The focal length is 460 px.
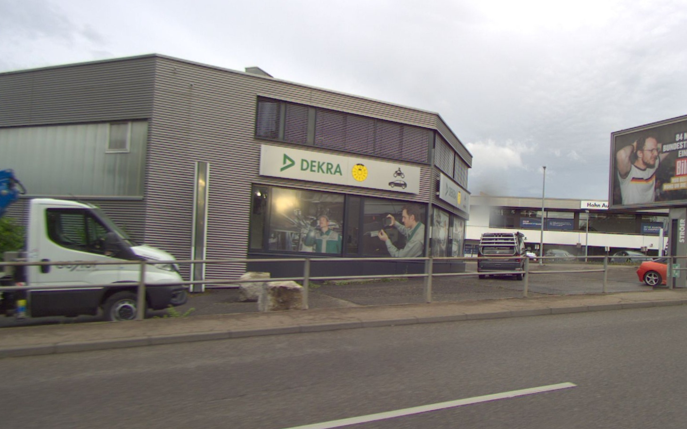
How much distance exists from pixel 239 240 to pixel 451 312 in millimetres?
9618

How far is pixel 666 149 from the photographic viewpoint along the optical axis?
47.9ft

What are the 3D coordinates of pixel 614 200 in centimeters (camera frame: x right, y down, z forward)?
(994, -49, 1625)

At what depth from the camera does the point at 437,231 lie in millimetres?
20411

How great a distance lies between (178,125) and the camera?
15.3 m

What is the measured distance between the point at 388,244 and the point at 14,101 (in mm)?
14420

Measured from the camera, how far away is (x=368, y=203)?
1763 cm

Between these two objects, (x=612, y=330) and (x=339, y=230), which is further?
(x=339, y=230)

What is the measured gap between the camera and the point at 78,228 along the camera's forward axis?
810cm

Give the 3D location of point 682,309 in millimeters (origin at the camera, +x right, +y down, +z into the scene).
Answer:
(7064, 1888, 9024)

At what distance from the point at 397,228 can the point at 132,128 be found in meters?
9.68

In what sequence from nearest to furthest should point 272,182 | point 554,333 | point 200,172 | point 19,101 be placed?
point 554,333, point 200,172, point 272,182, point 19,101

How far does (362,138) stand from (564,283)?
9.21 meters

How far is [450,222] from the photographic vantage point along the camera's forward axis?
22613mm

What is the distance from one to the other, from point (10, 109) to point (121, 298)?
44.1 feet

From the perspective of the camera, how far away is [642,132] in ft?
50.4

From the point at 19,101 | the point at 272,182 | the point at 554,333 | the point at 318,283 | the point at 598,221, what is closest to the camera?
the point at 554,333

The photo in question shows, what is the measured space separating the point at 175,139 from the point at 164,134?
13.3 inches

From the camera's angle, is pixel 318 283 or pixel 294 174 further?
pixel 294 174

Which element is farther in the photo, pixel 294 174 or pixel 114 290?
pixel 294 174

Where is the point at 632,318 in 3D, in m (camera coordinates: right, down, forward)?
(5.21, 1.80, 7.88)

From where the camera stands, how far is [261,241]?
65.7 feet

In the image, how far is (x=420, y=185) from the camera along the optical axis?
1819 centimetres
